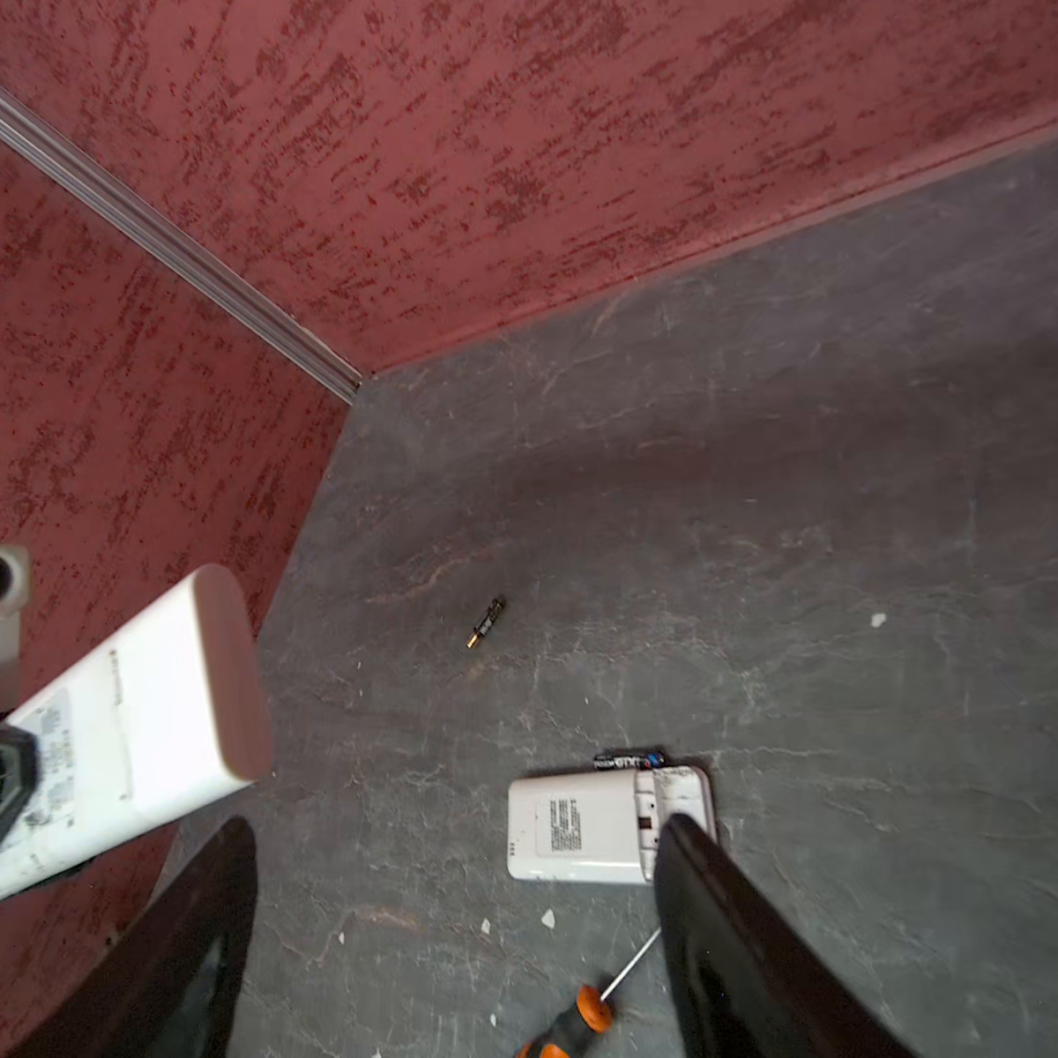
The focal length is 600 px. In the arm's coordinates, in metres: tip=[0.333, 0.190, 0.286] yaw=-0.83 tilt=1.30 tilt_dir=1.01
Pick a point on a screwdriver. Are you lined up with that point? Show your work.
Screwdriver: at (580, 1017)
Spot straight below the gripper: (893, 981)
Offset right in the image ≈ -0.143 m
Offset up in the image ≈ -0.006 m
Image right, in the arm's axes = (cos(yaw), sin(yaw)) = (cos(-0.83), sin(-0.83)) = (0.675, -0.738)
Image up, in the arm's axes = (-sin(yaw), cos(yaw)) = (0.738, 0.675)
Move = offset right · image right + offset up · image up = -0.143 · (0.675, -0.738) + (-0.006) · (0.738, 0.675) = (-0.101, 0.101) m
Target = tip + move = (0.333, 0.190) + (-0.101, 0.101) = (0.232, 0.291) m
Length of the move = √((-0.101)² + 0.101²) = 0.143 m
Lined up (within 0.02 m)? 0.143 ≥ 0.02, so no
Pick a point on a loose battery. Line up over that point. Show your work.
Loose battery: at (487, 622)
Spot straight below the gripper: (893, 981)
Offset right in the image ≈ -0.188 m
Offset up in the image ≈ 0.233 m
Image right, in the arm's axes = (cos(yaw), sin(yaw)) = (cos(-0.83), sin(-0.83)) = (0.675, -0.738)
Image up, in the arm's axes = (-sin(yaw), cos(yaw)) = (0.738, 0.675)
Move = offset right · image right + offset up · image up = -0.188 · (0.675, -0.738) + 0.233 · (0.738, 0.675) = (0.045, 0.296) m
Target = tip + move = (0.333, 0.190) + (0.045, 0.296) = (0.378, 0.486) m
Length of the move = √(0.045² + 0.296²) = 0.299 m
Lined up to begin with (within 0.02 m)? 0.299 ≥ 0.02, so no
